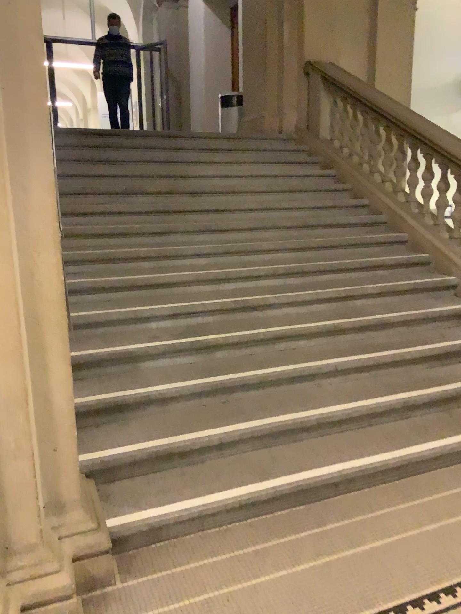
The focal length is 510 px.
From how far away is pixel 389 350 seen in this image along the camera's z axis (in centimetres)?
348

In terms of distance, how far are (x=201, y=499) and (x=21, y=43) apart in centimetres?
194

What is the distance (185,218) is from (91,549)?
3035 millimetres

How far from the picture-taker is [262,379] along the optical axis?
10.1ft

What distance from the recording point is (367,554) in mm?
2178

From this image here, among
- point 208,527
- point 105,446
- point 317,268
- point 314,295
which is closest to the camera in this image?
point 208,527

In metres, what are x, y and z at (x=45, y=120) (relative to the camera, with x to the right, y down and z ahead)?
(-0.61, -0.60, 1.70)

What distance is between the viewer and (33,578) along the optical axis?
1.77 metres

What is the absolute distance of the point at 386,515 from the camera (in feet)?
8.00

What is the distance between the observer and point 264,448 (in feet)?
8.90

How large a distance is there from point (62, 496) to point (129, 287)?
1872 mm

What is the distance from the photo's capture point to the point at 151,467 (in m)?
2.54

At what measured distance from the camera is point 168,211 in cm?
455

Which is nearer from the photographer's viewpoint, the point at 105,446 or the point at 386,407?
the point at 105,446

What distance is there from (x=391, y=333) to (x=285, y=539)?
1.84m

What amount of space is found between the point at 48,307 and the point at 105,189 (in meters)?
3.00

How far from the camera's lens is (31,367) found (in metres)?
1.77

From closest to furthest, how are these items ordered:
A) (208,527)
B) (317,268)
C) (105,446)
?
(208,527) < (105,446) < (317,268)

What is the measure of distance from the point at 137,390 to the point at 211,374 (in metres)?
0.45

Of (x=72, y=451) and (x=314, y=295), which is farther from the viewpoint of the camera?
(x=314, y=295)

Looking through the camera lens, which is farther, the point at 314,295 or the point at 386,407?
the point at 314,295

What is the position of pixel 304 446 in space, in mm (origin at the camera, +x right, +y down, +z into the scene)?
(406, 785, 2744)

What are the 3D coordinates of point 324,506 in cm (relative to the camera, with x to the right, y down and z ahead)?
(47, 102, 252)
